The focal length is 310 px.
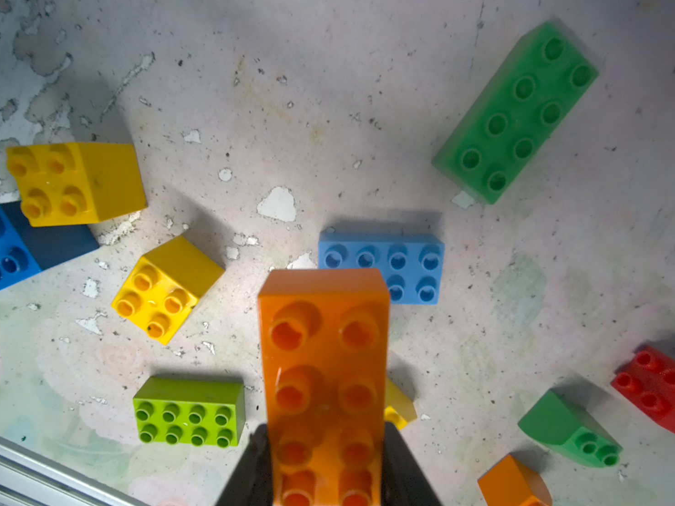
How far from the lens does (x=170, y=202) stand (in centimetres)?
16.7

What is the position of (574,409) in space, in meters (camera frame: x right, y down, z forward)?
(0.146, 0.090, 0.198)

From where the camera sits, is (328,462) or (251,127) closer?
(328,462)

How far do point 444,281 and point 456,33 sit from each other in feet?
0.386

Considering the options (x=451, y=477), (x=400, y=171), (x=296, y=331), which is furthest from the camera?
(x=451, y=477)

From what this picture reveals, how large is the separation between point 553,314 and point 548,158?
8.5 centimetres

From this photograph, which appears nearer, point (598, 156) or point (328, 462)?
point (328, 462)

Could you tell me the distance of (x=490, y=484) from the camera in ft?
0.718

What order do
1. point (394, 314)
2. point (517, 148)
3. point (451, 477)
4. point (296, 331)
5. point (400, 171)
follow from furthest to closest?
1. point (451, 477)
2. point (394, 314)
3. point (400, 171)
4. point (517, 148)
5. point (296, 331)

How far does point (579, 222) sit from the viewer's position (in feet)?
0.582

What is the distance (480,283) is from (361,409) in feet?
0.442

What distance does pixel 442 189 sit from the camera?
0.560ft

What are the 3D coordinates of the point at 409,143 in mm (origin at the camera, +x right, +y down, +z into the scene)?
(37, -53, 164)

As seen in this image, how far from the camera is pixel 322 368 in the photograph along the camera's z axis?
0.247 ft

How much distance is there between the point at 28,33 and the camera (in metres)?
0.144

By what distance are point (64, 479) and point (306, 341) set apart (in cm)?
28.8

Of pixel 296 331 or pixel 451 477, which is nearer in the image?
pixel 296 331

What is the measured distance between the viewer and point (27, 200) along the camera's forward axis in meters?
0.123

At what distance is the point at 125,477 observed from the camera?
0.221 meters

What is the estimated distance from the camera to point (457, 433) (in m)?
0.215

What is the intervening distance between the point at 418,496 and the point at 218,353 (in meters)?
0.159

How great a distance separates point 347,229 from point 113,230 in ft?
0.443

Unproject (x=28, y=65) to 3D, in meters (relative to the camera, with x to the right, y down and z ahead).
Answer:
(-0.155, -0.088, 0.147)
